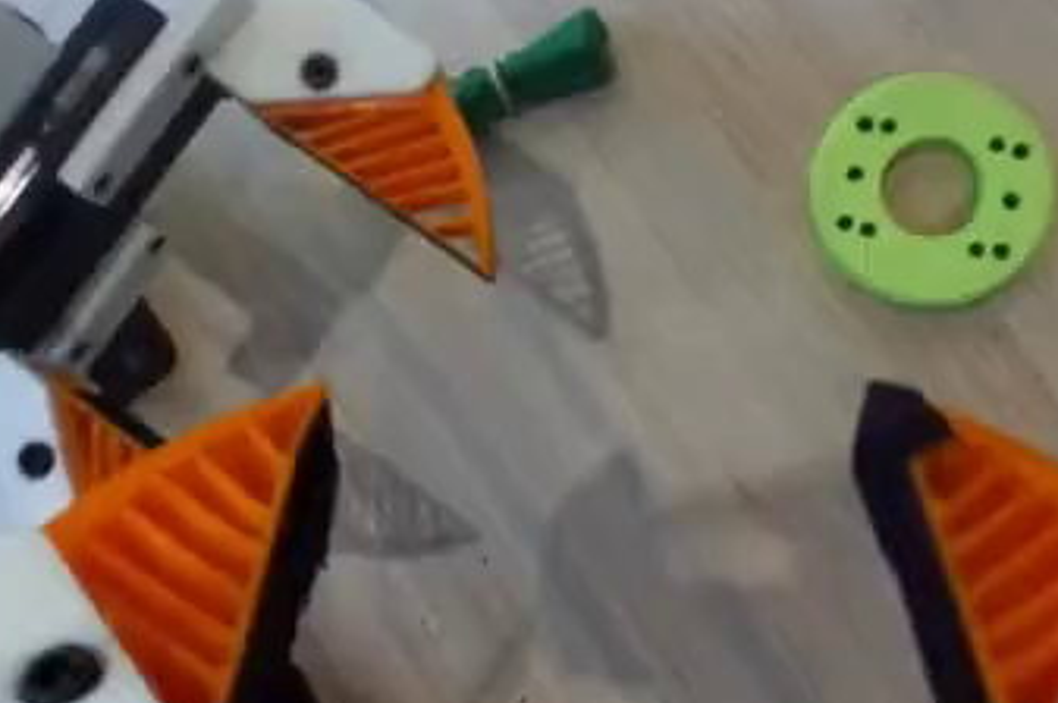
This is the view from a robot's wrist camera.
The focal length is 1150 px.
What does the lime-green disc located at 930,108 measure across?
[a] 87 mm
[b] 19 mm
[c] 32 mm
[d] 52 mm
a
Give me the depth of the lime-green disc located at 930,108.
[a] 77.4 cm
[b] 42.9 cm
b
